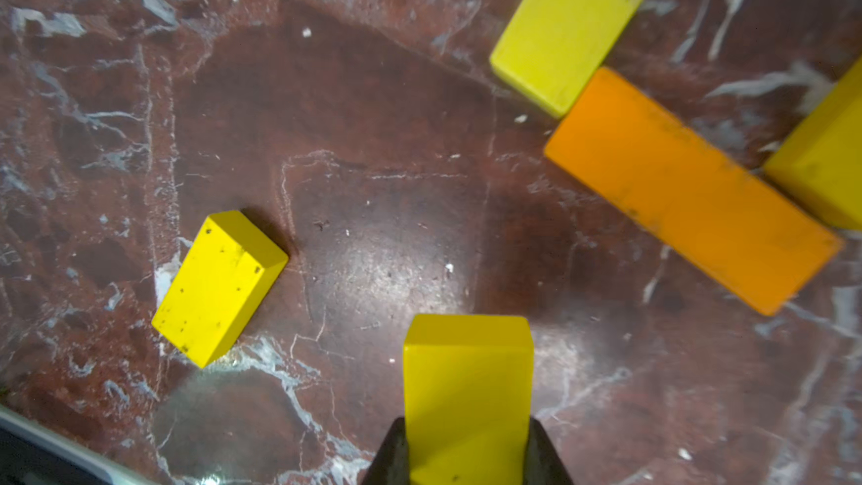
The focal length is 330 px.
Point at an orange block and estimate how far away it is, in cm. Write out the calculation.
Position in the image: (621, 144)
Edges: (572, 108), (806, 280)
Size in pixels = sqrt((806 - 572)^2 + (280 - 108)^2) = 290 px
True size: about 8.7 cm
Depth = focal length * true size / size in pixels = 330 * 8.7 / 290 = 9.9 cm
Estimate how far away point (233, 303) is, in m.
0.136
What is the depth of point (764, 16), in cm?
10.1
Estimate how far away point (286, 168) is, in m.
0.137
